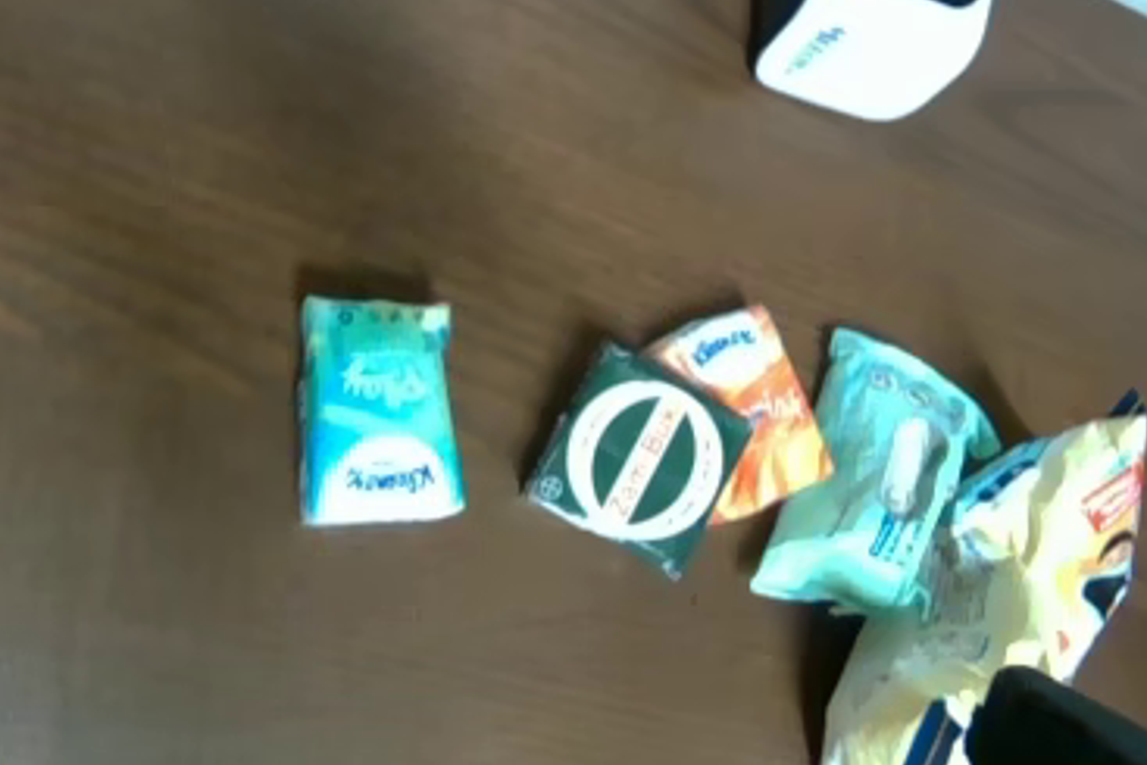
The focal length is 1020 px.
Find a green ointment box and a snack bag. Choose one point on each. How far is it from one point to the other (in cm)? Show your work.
Green ointment box: at (639, 460), depth: about 35.6 cm
Snack bag: at (723, 351), depth: about 38.8 cm
Offset in the image plane: about 5.4 cm
Depth offset = 38.8 - 35.6 = 3.2 cm
Straight-line distance = sqrt(offset in the image plane^2 + depth offset^2) = sqrt(5.4^2 + 3.2^2) = 6.3 cm
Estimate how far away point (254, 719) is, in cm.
32.7
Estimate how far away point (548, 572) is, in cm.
37.3
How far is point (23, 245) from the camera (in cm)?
33.4
